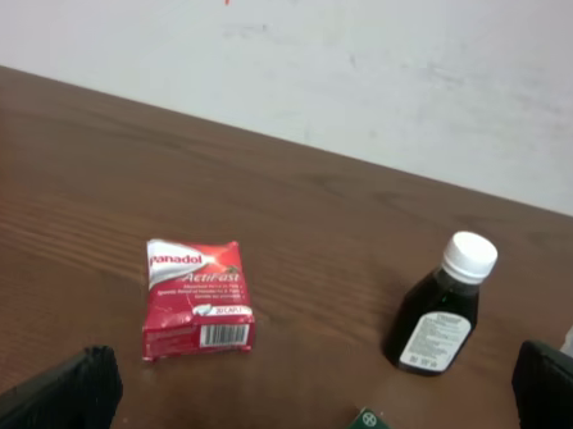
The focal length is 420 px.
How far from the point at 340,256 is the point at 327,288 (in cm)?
5.2

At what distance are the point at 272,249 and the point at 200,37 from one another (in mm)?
340

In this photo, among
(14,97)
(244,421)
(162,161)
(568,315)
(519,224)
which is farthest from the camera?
(14,97)

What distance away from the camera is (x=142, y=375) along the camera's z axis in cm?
26.5

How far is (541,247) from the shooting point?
49.6 centimetres

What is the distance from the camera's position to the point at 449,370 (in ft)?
1.02

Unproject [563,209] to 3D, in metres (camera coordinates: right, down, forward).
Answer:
(0.405, -0.007, 0.585)

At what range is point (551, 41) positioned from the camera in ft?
1.59

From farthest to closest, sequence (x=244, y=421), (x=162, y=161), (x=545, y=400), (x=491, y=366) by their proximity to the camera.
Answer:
(x=162, y=161)
(x=491, y=366)
(x=244, y=421)
(x=545, y=400)

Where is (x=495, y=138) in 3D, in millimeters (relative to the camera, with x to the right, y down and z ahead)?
(287, -104, 556)

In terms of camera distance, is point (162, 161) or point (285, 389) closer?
point (285, 389)

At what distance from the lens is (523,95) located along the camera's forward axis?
521mm

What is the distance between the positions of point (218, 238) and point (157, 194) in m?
0.09

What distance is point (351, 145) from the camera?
60.3 centimetres

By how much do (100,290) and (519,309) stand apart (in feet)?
1.22

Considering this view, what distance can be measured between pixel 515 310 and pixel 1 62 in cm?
78.0

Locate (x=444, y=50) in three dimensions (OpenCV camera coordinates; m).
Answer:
(0.199, -0.207, 0.515)

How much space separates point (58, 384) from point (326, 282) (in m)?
0.31

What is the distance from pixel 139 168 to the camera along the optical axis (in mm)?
476

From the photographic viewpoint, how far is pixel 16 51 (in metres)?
0.64

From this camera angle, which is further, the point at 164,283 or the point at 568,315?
the point at 568,315

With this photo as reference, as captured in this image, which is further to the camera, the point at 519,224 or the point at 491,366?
the point at 519,224

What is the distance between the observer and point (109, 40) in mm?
600
